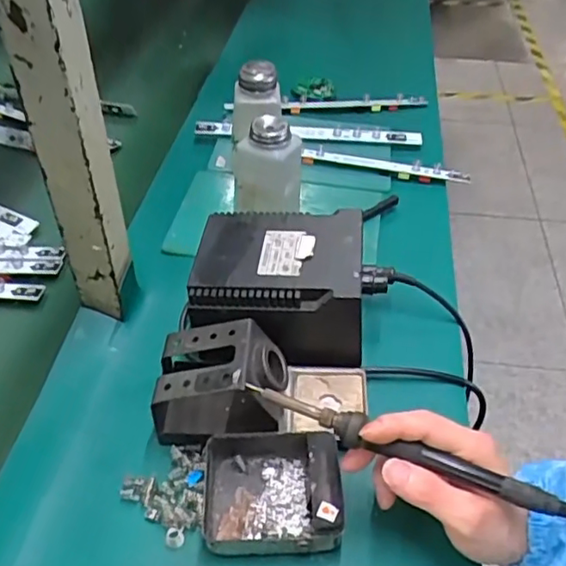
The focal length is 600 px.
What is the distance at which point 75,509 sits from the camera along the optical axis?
1.385ft

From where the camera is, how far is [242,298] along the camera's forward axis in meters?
0.471

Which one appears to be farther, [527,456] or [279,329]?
[527,456]

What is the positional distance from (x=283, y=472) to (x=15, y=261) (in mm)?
348

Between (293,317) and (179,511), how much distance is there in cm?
16.4

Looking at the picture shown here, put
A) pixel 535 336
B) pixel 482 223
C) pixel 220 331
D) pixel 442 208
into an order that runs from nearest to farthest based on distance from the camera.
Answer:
pixel 220 331 → pixel 442 208 → pixel 535 336 → pixel 482 223

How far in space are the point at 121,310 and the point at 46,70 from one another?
0.222 metres

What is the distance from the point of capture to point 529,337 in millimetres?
1448

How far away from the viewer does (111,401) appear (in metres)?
0.498

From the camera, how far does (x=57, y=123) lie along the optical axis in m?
0.418

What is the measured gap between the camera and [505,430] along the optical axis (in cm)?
129.6

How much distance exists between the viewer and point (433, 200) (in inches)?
27.79

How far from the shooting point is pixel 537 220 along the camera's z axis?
5.824ft

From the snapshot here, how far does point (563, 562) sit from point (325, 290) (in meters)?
0.234

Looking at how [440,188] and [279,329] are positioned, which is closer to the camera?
[279,329]

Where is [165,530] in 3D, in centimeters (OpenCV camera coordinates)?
(-8.0, 16.9, 41.3)

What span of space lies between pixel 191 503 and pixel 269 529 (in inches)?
2.27

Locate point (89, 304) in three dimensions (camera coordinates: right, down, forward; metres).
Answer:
(-0.173, 0.020, 0.540)

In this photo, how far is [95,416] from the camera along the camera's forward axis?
48.4 cm

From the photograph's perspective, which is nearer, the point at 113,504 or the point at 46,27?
the point at 46,27

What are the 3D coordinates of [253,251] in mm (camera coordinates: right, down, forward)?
(-24, -26, 495)

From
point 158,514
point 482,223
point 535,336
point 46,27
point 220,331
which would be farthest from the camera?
point 482,223

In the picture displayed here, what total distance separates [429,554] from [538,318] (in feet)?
3.994
